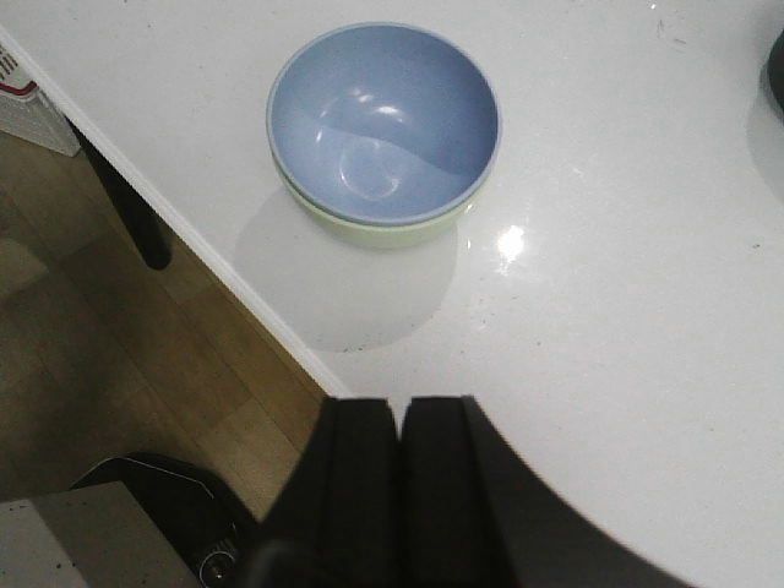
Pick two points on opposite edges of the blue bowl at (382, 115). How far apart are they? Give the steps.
Physical span: about 13.4 cm
Edges: (267, 124), (499, 124)
Span in pixels = 499 - 267 = 232 px
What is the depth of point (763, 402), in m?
0.355
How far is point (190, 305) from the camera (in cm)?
117.7
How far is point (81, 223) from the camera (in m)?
1.249
